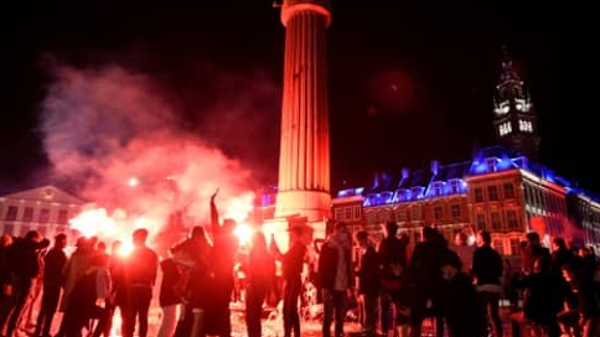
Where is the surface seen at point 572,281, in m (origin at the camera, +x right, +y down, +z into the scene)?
(4.88, 2.04, 6.66)

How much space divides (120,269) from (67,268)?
92cm

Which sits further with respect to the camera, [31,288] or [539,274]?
[31,288]

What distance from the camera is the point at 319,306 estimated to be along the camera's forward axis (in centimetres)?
1298

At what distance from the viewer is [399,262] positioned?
21.4 feet

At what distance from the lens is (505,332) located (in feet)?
33.9

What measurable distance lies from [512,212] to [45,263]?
41.1 metres

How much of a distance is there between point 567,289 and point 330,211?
11165 millimetres

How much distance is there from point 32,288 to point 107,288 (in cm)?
286

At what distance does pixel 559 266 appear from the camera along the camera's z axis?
709 centimetres

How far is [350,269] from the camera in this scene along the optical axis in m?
7.10

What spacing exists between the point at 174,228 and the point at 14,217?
59805 millimetres

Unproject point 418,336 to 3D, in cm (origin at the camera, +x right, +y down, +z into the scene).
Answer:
(166, 235, 522)

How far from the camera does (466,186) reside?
140 ft

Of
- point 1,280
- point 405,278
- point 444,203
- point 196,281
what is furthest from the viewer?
point 444,203

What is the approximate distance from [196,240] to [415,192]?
4482 centimetres

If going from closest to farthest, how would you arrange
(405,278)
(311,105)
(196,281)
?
1. (196,281)
2. (405,278)
3. (311,105)

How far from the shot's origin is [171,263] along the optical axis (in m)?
6.35

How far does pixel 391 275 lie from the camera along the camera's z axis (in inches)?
249

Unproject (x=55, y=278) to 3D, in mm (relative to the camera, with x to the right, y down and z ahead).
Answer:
(-4912, 2236, 7896)

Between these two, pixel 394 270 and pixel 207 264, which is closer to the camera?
pixel 207 264

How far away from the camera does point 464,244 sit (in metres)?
9.90
